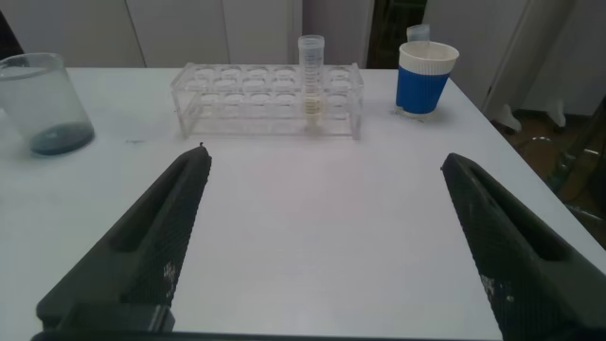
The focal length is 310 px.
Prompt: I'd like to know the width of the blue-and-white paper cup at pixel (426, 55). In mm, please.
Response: 62mm.

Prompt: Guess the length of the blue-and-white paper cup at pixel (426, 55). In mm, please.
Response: 103mm.

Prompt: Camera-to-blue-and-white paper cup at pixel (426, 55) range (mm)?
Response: 435mm.

